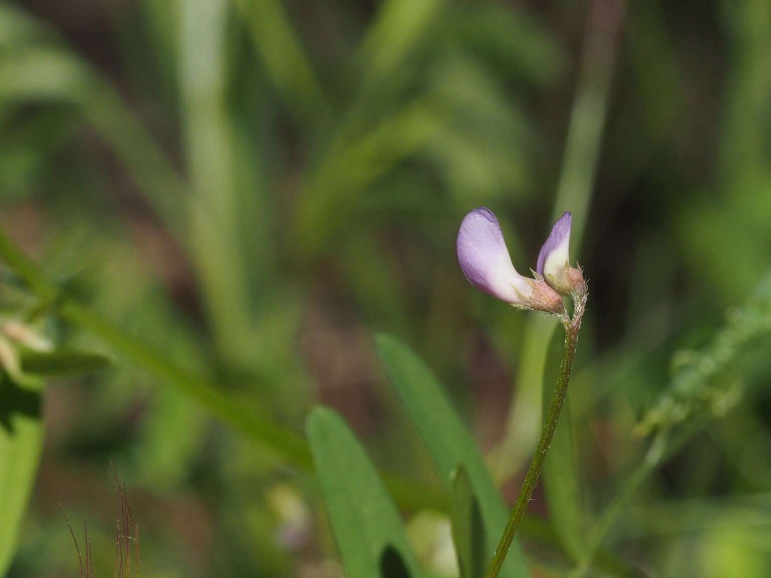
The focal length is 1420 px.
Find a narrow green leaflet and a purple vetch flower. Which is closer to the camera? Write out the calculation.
Narrow green leaflet: at (62, 362), depth: about 15.3 cm
Purple vetch flower: at (499, 265), depth: about 12.5 cm
Depths: 12.5 < 15.3
Closer: purple vetch flower
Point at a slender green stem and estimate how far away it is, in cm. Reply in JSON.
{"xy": [542, 438], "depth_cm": 11.8}
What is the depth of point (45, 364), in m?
0.15
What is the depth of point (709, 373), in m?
0.17
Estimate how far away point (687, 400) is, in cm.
17.2
